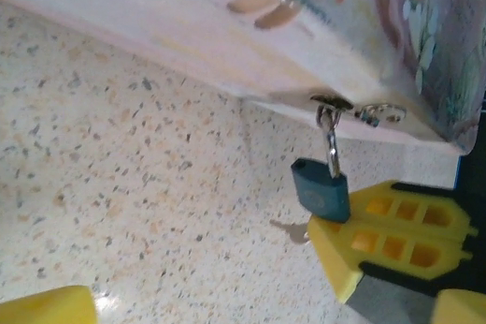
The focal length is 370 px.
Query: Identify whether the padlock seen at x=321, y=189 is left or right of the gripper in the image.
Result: Should be right.
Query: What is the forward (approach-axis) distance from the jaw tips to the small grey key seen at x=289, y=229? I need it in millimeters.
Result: The small grey key seen at x=289, y=229 is 123 millimeters ahead.
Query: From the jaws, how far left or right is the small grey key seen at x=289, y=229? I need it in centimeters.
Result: It comes to 1.6 centimeters to the right.
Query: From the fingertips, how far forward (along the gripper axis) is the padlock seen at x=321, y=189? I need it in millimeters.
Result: 62 millimeters or so.
